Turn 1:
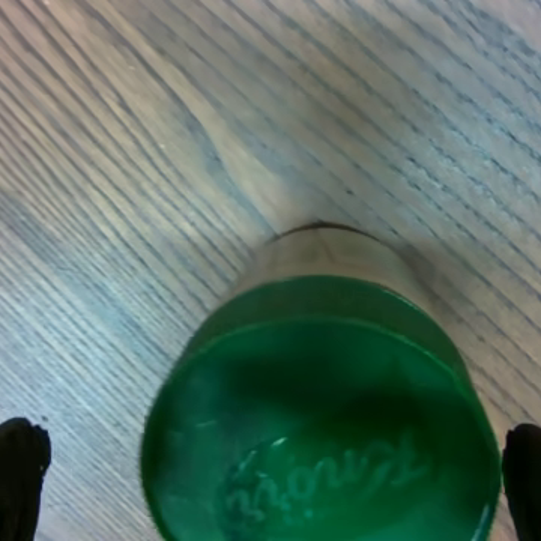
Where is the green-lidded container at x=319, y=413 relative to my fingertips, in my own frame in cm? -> Move the gripper 1 centimeter to the right, 2 centimeters up and 1 centimeter back.
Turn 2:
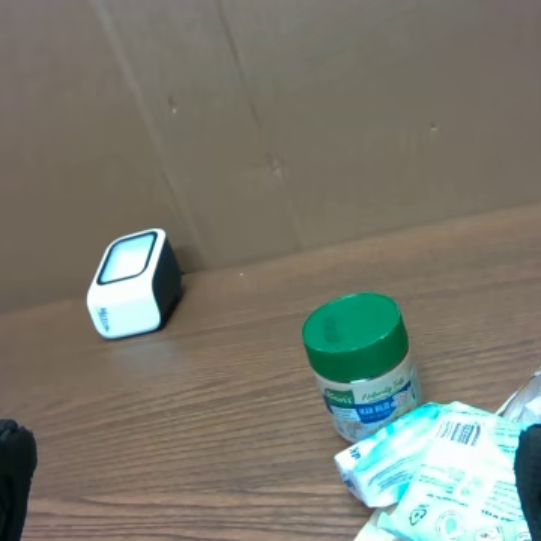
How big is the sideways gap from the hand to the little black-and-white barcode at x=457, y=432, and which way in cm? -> Estimate: 9 centimeters to the right.
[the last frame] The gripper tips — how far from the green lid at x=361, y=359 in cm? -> I estimate 20 centimeters.
